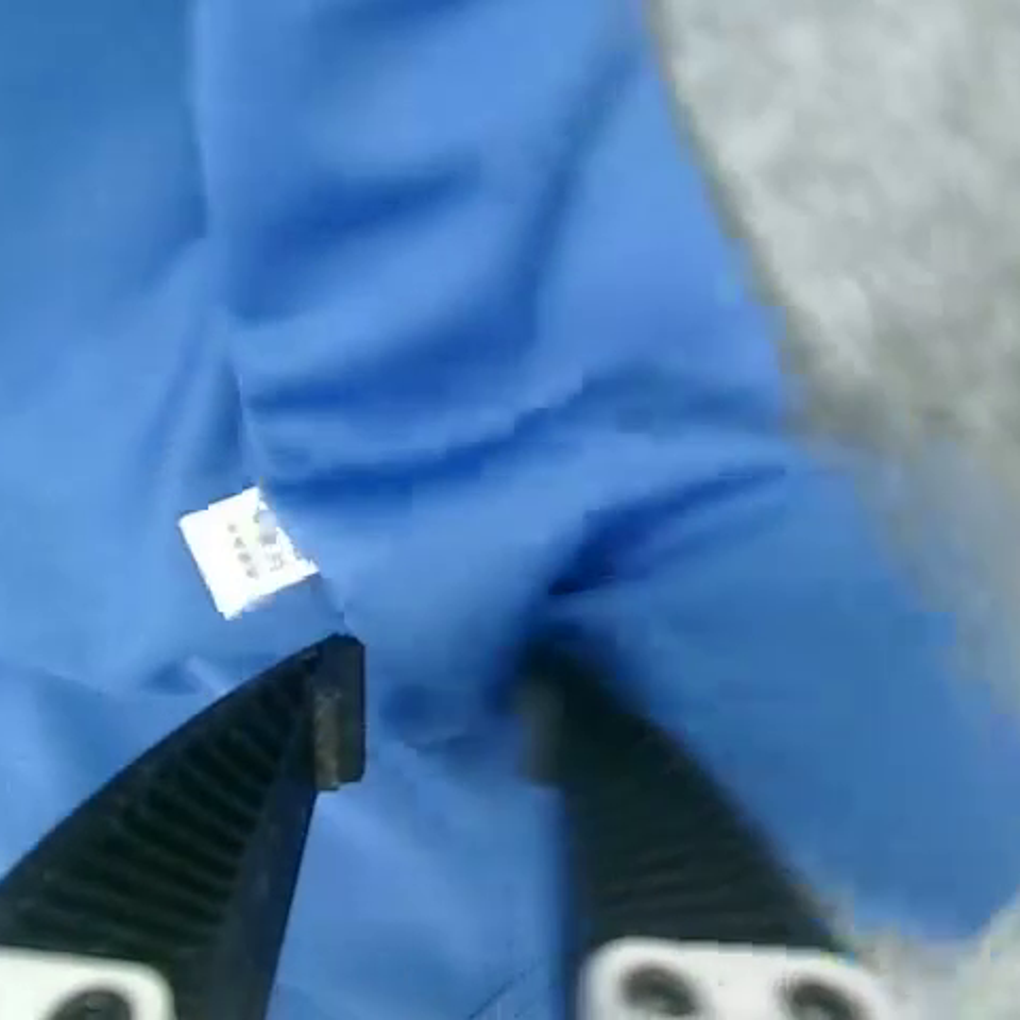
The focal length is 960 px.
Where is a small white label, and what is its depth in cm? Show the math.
Position in the image: (245, 549)
Edges: (222, 499), (271, 598)
Span in pixels = √((271 - 222)² + (598 - 499)²) = 110 px
True span ≈ 1.7 cm
Depth = focal length × true span / span in pixels = 960 × 1.7 / 110 = 14.8 cm
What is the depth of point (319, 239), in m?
0.123
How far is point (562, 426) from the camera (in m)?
0.131
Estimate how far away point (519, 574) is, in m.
0.136
